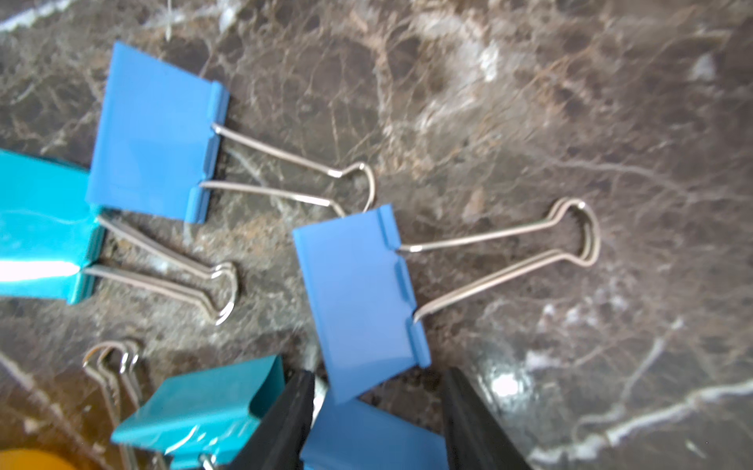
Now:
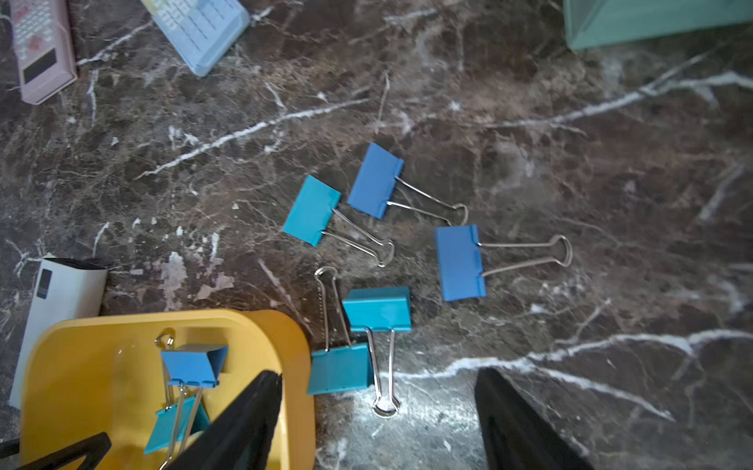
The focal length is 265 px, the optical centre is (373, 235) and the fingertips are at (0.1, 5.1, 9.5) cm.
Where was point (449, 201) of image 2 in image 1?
[335, 161]
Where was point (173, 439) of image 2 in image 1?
out of view
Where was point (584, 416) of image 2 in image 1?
out of view
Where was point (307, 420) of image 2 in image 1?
out of view
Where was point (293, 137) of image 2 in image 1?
[6, 76]
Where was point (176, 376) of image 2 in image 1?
out of view
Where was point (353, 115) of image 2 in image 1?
[116, 7]
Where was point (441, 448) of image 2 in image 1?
out of view
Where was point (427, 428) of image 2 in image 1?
out of view
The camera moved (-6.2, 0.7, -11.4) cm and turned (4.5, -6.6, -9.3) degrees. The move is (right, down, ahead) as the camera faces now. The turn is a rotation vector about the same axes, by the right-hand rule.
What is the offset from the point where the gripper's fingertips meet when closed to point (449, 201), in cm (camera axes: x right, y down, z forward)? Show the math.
In image 1: (335, 161)
Lens distortion: small
Without the rotation = (335, 161) rotated by (-4.5, 6.6, 9.3) degrees = (377, 181)
Shift in x = 377 - 449 = -72 px
Pixels from centre = 377 - 373 = 4 px
Depth = (focal length * move right - pixels from centre * move ahead) / shift = (265 * (-6.2) - 4 * (-11.4)) / (-72) = (-1643 - (-45.6)) / (-72) = -1597.4 / (-72) = 22.2 cm
Right of the camera = (x - centre x) * depth / focal length = (449 - 373) * 22.2 / 265 = 6.4 cm
Down from the camera = (y - centre y) * depth / focal length = (201 - 235) * 22.2 / 265 = -2.8 cm
Offset = (right, down, depth) - fingertips = (6.4, -2.8, 22.2) - (0.1, 5.1, 9.5) = (6.3, -7.9, 12.7) cm
Between the fingers? no
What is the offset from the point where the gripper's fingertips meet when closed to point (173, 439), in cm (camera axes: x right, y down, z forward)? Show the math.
In image 1: out of view, so can't triangulate
Estimated depth ~ 23.7 cm
Right of the camera ~ -18.0 cm
Down from the camera ~ 17.1 cm
Offset = (right, down, depth) - fingertips = (-18.0, 17.1, 23.7) - (0.1, 5.1, 9.5) = (-18.1, 12.0, 14.2) cm
Between the fingers? no
